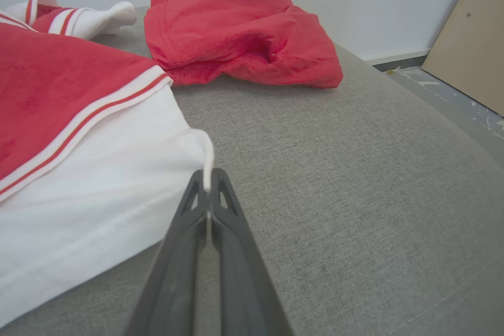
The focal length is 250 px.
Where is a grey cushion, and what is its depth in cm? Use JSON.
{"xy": [379, 198], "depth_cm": 15.2}
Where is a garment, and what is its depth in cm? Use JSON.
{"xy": [244, 5], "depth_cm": 23.0}
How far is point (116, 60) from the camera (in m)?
0.18
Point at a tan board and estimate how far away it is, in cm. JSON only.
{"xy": [488, 52], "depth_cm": 70.3}
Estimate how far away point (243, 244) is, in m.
0.07
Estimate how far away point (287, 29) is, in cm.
18.3
